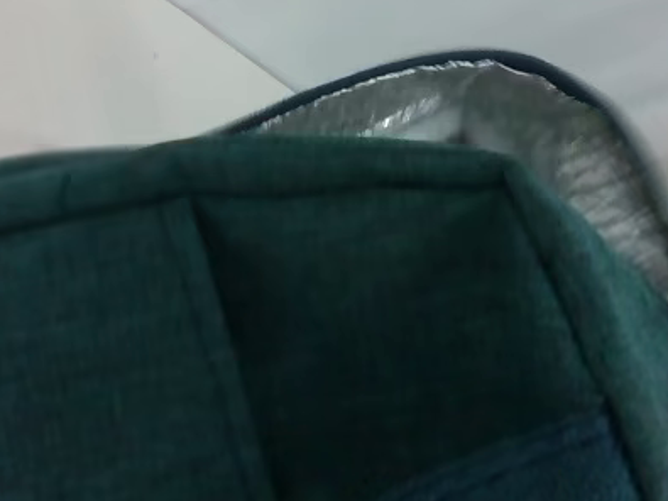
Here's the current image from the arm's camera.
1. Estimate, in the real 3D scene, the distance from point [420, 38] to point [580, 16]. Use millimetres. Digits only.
137
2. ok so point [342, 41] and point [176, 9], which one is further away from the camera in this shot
point [342, 41]
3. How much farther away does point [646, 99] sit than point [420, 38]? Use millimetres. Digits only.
333
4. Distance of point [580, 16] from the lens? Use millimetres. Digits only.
817
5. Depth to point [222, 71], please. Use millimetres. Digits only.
707
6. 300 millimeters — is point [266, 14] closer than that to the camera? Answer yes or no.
no
